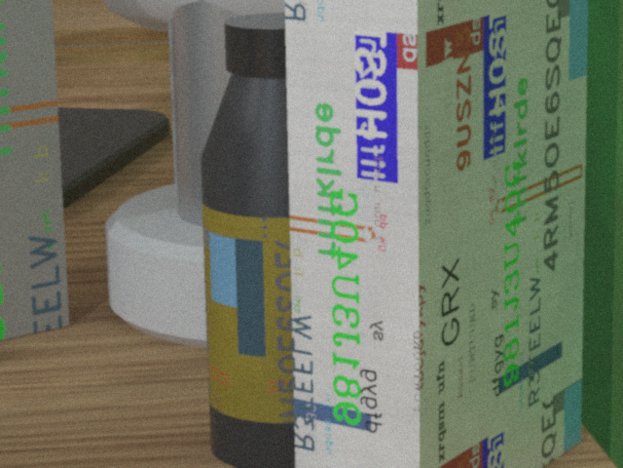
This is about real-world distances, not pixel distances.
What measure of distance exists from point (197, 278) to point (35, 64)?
0.090 meters

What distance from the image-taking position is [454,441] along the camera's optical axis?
1.663ft

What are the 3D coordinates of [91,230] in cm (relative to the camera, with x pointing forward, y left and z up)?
(82.2, 9.2, 0.1)

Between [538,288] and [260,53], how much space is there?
3.88 inches

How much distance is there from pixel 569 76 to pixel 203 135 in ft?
0.569

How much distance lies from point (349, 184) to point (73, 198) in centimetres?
39.4

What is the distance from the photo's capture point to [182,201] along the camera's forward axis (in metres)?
0.690

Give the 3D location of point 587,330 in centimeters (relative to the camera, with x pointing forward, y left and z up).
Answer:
(198.4, -27.7, -9.6)

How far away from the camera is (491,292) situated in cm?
51.4

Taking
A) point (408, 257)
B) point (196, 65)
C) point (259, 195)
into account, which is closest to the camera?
point (408, 257)

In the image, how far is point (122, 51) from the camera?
1421mm

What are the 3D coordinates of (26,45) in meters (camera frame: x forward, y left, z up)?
(0.660, 0.095, 0.063)

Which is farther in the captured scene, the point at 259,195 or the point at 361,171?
the point at 259,195

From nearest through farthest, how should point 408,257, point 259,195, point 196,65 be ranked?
point 408,257 < point 259,195 < point 196,65

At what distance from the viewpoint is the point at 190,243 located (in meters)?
0.662

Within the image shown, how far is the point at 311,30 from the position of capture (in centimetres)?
48.2

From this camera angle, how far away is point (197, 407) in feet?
1.998

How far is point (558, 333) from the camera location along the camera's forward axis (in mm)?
550

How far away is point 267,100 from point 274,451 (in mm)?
98

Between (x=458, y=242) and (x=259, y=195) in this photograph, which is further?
(x=259, y=195)

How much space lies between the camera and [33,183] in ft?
2.203

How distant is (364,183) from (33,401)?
0.178m

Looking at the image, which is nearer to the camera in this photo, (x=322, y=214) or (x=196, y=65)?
(x=322, y=214)
